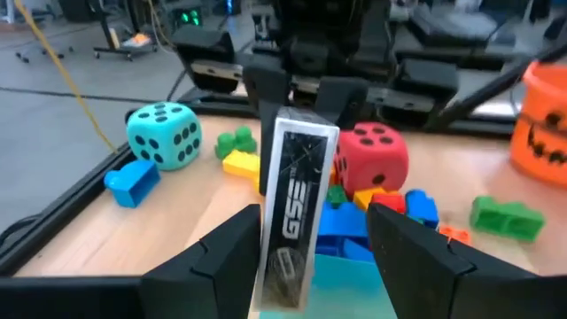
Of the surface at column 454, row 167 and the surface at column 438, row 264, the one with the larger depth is the surface at column 454, row 167.
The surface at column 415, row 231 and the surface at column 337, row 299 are 22.4 centimeters apart.
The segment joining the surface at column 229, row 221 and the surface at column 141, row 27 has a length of 482.4 centimeters.
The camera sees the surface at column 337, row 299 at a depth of 27.2 centimeters.
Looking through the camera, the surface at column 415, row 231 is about 7.8 centimeters away.
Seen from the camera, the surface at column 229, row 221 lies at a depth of 8.8 centimeters.
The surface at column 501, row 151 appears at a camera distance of 47.7 centimeters.
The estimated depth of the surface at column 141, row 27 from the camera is 401.8 centimeters.
